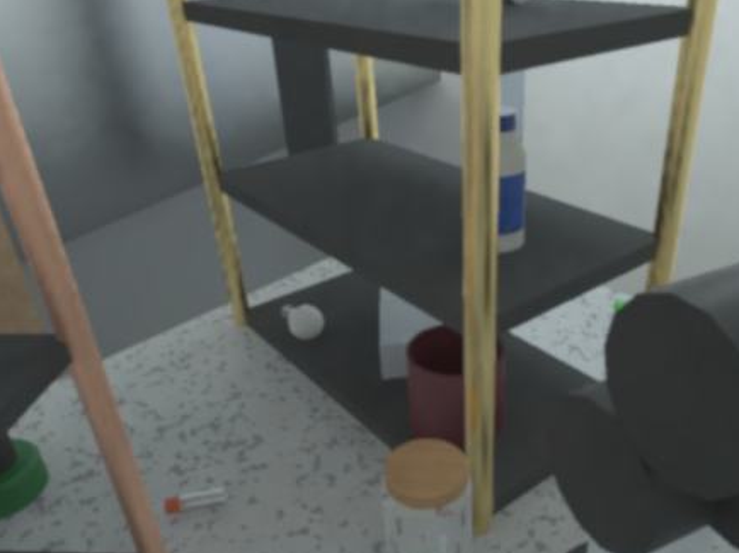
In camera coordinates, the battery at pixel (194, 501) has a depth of 58 cm.
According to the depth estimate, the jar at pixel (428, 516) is 44 cm from the camera.
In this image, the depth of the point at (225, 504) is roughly 59 cm.
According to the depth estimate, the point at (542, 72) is 124 cm from the camera.
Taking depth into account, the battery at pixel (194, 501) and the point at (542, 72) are 99 cm apart.
